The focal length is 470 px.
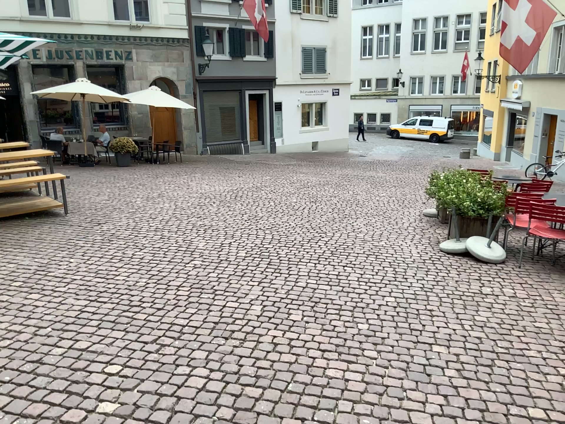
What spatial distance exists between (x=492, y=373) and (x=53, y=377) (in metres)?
2.69

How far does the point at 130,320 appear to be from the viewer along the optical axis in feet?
11.8

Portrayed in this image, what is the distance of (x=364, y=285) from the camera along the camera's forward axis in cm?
468

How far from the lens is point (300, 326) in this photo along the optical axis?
11.9 ft

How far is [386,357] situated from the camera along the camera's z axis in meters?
3.14

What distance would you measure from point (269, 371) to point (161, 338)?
88 centimetres

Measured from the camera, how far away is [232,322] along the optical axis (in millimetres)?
3656

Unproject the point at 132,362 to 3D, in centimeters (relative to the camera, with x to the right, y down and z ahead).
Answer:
(-91, 94, 295)

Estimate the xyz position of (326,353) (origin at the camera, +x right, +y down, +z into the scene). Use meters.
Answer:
(0.33, 0.96, 3.19)

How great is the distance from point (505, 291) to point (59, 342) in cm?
397

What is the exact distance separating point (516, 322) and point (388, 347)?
129cm

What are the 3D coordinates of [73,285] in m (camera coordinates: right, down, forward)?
(-1.92, 0.68, 4.40)

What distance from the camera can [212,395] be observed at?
8.60ft

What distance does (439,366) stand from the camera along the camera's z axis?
120 inches

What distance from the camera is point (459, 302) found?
4250 millimetres

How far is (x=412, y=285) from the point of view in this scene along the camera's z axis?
4.71 metres
